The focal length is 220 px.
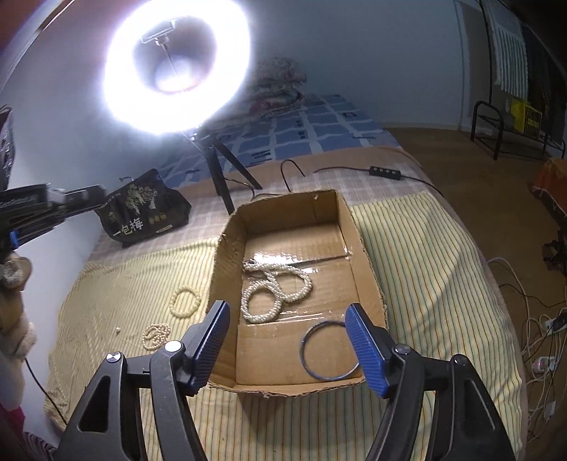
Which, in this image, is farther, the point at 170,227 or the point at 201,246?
the point at 170,227

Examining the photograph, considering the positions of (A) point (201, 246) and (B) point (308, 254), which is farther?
(A) point (201, 246)

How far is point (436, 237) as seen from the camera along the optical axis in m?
0.28

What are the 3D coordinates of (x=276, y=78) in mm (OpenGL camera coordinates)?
(-40, 793, -808)

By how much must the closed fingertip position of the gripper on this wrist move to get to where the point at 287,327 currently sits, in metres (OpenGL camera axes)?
(0.002, -0.060, -0.119)

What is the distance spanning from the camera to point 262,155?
0.65 m

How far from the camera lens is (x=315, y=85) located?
1.22 meters

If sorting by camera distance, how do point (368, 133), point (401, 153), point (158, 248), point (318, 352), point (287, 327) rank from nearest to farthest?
point (318, 352) → point (287, 327) → point (158, 248) → point (401, 153) → point (368, 133)

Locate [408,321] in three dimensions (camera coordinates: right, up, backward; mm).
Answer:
(147, -89, -219)

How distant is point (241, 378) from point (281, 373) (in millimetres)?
48

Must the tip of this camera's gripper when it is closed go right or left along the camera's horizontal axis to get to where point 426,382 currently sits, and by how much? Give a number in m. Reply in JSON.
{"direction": "right", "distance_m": 0.050}

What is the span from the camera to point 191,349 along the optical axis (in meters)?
0.07

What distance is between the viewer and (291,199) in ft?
1.08

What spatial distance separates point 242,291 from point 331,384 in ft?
0.56

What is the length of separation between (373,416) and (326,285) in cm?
17.5

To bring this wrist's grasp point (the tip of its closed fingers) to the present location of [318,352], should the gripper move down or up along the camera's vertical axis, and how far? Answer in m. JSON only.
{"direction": "down", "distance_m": 0.081}

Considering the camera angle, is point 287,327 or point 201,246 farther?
point 201,246

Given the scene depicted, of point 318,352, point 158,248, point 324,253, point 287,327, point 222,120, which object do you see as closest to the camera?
point 318,352

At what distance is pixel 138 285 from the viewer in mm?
363

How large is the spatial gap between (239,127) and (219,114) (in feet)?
0.45

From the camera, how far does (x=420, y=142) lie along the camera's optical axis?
1194 millimetres

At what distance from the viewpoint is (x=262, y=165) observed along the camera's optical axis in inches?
22.09

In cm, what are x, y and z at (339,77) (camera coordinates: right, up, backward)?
(38.5, 119.3, -116.3)

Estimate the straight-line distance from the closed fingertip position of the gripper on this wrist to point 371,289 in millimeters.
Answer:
120

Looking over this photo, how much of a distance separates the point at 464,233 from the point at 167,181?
3.012ft

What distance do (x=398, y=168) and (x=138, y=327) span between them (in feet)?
1.98

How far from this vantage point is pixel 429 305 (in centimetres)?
22.0
